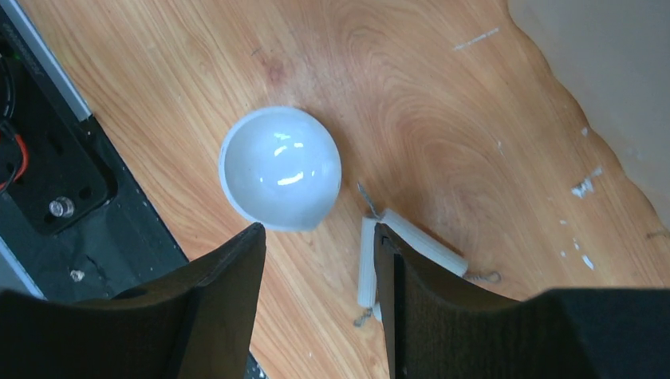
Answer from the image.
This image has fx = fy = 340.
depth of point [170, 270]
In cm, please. Estimated at 22.8 centimeters.
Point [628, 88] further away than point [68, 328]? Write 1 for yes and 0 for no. 1
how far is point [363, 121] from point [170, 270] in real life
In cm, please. Approximately 16.0 centimeters.
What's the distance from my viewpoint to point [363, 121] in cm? About 18.6 centimeters.
